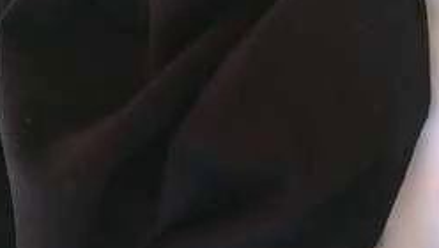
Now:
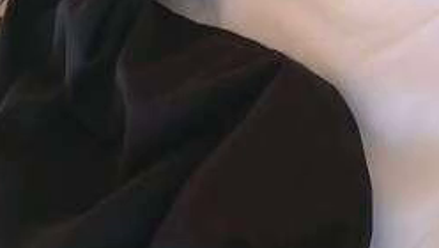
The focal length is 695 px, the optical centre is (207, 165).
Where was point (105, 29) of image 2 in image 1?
out of view
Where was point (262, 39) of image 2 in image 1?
out of view
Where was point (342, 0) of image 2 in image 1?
out of view
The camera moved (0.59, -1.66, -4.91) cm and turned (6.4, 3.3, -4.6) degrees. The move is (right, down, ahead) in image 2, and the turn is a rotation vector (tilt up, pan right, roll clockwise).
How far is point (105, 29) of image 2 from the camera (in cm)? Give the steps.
Same point in image 1: out of view, so can't triangulate
Depth by eye ≈ 34.7 cm
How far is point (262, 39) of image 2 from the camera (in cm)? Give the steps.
Same point in image 1: out of view, so can't triangulate
Depth by eye ≈ 32.1 cm
